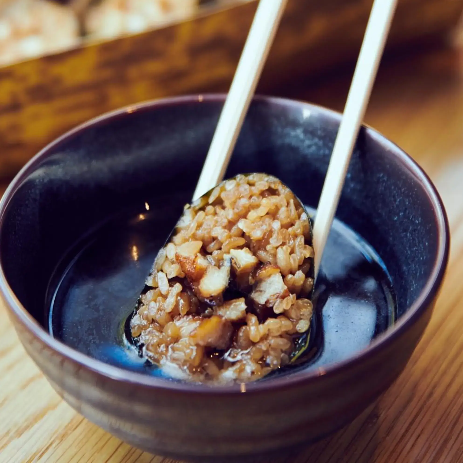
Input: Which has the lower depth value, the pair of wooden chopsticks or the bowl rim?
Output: The bowl rim is nearer the lens.
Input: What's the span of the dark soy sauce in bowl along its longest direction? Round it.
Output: 9 cm, roughly.
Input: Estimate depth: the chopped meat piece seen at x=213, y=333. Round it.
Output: I'd say 28 cm.
